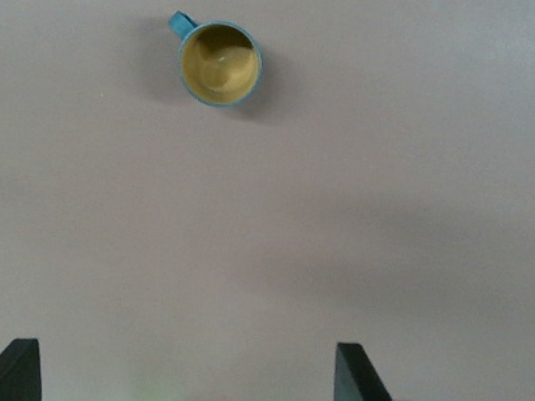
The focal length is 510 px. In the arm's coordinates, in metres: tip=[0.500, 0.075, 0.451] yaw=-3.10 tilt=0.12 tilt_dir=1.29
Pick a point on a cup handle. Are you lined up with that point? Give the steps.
Cup handle: at (180, 21)
Going straight down, the gripper lands at: (227, 132)
Error right in the picture ≈ -0.045 m
Error up in the picture ≈ 0.125 m
Picture right, in the arm's axes = (cos(yaw), sin(yaw)) = (cos(-3.10), sin(-3.10)) = (-0.999, -0.042)
Picture up, in the arm's axes = (-sin(yaw), cos(yaw)) = (0.042, -0.999)
Move = error right * picture right + error up * picture up = -0.045 * (-0.999, -0.042) + 0.125 * (0.042, -0.999) = (0.050, -0.123) m
Target = tip + move = (0.500, 0.075) + (0.050, -0.123) = (0.550, -0.048) m
Length of the move = sqrt(0.050^2 + (-0.123)^2) = 0.133 m
Lined up (within 0.02 m)? 0.133 >= 0.02, so no
